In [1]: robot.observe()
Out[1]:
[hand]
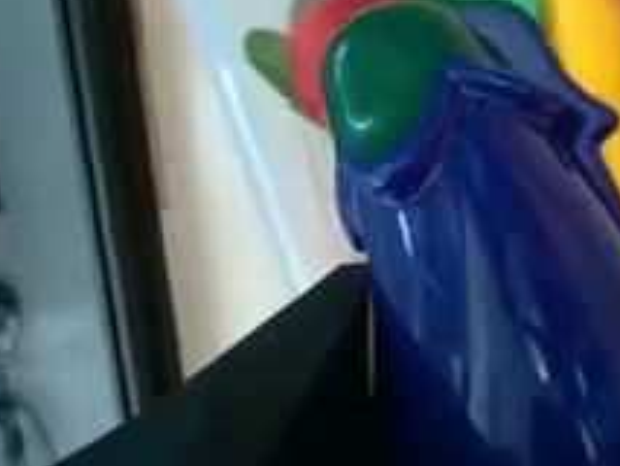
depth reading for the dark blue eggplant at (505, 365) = 0.081 meters
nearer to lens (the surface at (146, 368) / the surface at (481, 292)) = The surface at (481, 292)
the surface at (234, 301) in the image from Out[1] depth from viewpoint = 0.333 meters
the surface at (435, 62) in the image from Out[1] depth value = 0.093 meters
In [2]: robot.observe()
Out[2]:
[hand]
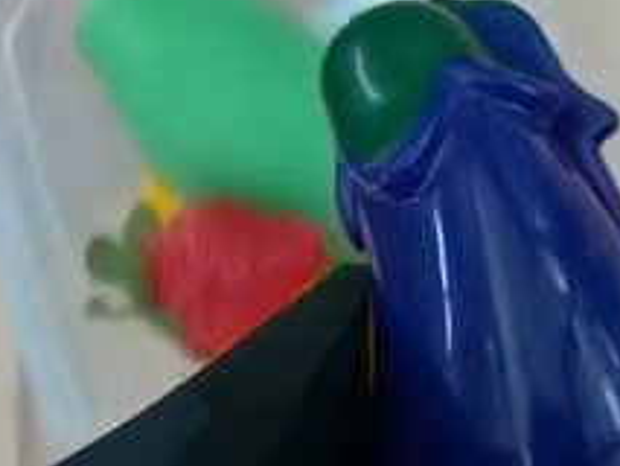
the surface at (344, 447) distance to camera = 0.086 meters
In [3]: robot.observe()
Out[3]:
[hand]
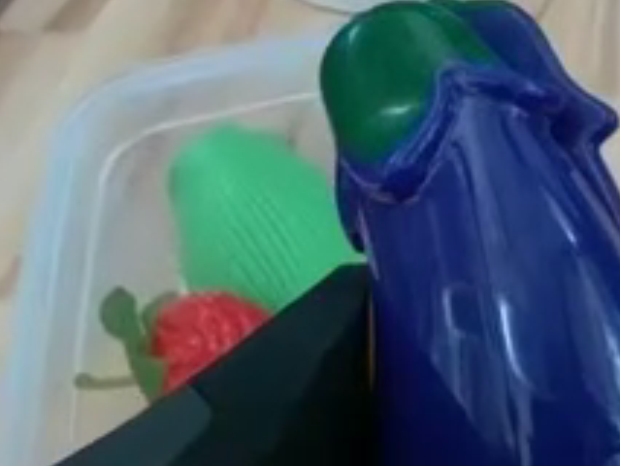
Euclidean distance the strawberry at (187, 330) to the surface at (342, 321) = 0.110 meters
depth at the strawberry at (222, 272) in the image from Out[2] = 0.186 meters
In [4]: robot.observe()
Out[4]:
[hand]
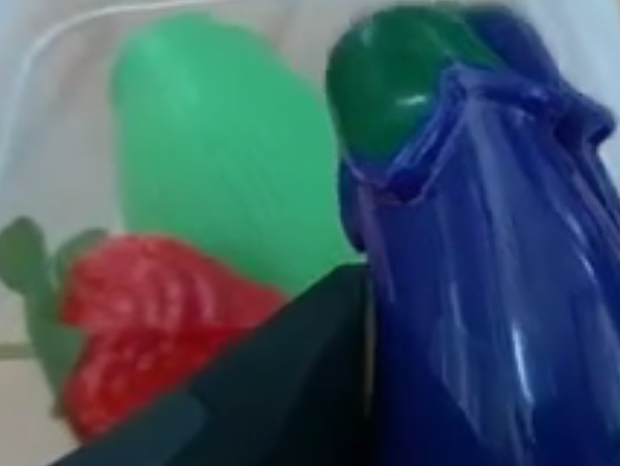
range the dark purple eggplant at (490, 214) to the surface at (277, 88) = 0.090 meters
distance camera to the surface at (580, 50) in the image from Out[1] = 0.160 meters
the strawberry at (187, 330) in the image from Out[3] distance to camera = 0.195 meters
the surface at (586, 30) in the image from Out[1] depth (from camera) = 0.160 meters
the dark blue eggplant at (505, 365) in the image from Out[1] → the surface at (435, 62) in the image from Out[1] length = 0.031 meters
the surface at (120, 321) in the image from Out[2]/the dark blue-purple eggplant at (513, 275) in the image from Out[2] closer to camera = The dark blue-purple eggplant at (513, 275) in the image from Out[2]
